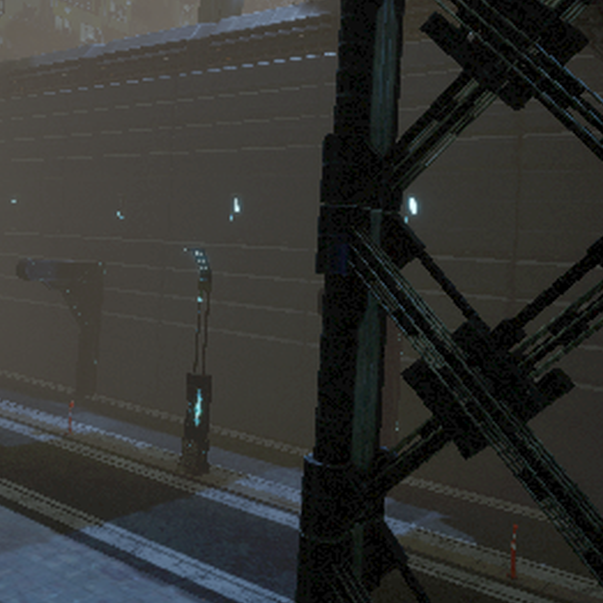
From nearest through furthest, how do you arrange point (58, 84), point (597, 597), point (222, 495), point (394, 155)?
point (394, 155), point (597, 597), point (222, 495), point (58, 84)

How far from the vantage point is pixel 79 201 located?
28.4 m

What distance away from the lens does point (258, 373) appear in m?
23.8

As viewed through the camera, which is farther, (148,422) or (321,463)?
(148,422)

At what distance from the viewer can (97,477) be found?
17.8 meters

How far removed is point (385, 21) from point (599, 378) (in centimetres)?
1353

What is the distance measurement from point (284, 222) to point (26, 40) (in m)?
43.8

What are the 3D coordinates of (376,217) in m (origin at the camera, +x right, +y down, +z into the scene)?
(0.69, -0.85, 7.29)

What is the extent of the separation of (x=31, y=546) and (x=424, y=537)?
7.97 meters

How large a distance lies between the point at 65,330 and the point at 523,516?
18.1 meters

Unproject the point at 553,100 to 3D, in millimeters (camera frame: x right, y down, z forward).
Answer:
(1908, -1585, 5850)

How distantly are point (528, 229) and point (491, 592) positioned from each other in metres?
8.98

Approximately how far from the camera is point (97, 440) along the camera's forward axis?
69.1 ft

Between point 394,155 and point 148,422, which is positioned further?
point 148,422

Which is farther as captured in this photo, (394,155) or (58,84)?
(58,84)

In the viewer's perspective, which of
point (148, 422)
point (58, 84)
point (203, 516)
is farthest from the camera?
point (58, 84)

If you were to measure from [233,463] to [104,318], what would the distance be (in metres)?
9.63

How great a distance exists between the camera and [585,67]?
1828 centimetres

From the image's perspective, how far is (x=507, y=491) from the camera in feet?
65.0

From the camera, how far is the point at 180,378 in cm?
2555

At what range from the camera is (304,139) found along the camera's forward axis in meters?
22.5

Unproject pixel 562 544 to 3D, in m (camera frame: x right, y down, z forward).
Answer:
(5.29, 4.94, 17.03)

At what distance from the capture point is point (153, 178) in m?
26.2
